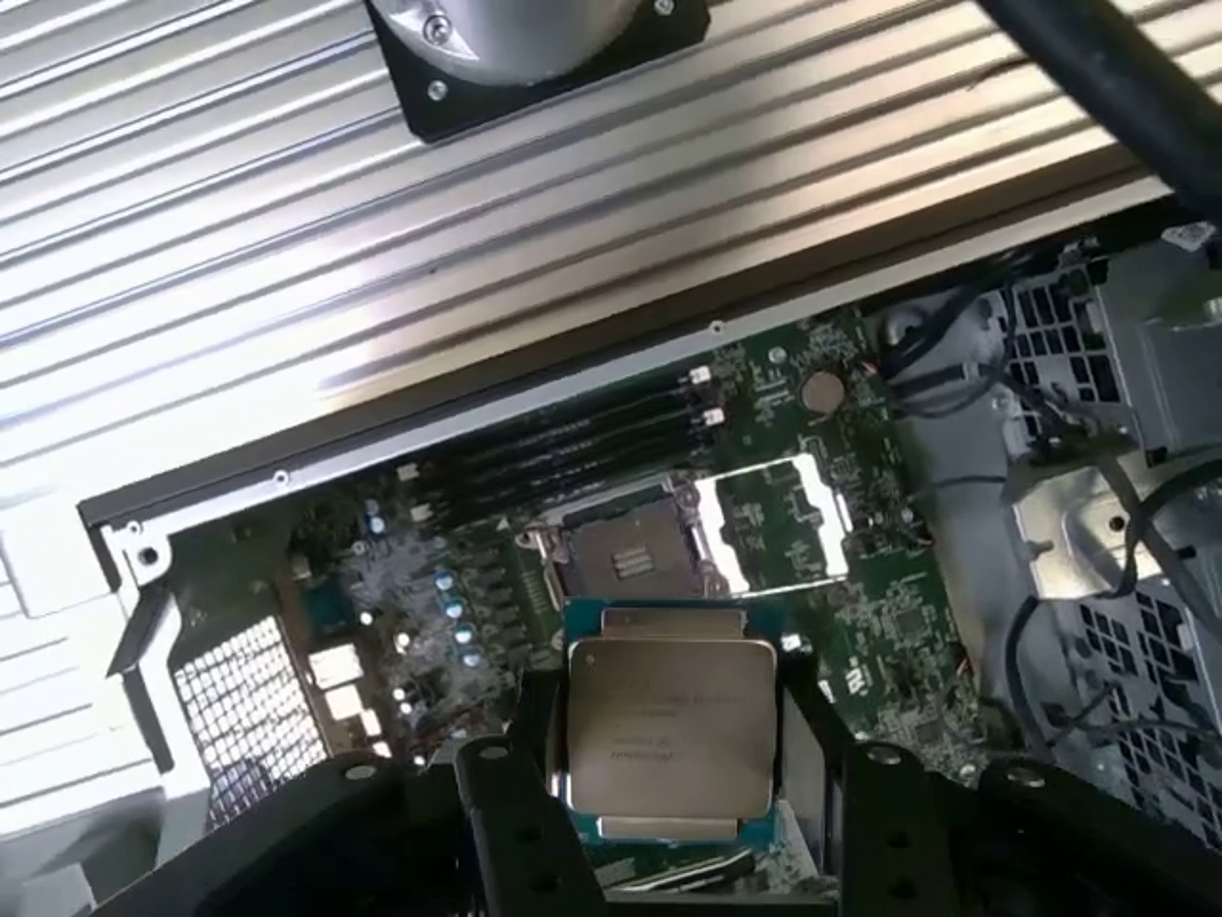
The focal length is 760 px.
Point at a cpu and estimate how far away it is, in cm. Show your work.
Location: (669, 736)
Opposite edges: (665, 606), (665, 841)
Apparent size = 841 - 606 = 235 px
Actual size ≈ 4.8 cm
Depth = focal length · actual size / apparent size = 760 · 4.8 / 235 = 15.5 cm
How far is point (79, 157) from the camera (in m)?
0.39
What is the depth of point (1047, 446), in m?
0.32
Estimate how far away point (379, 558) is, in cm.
38.1
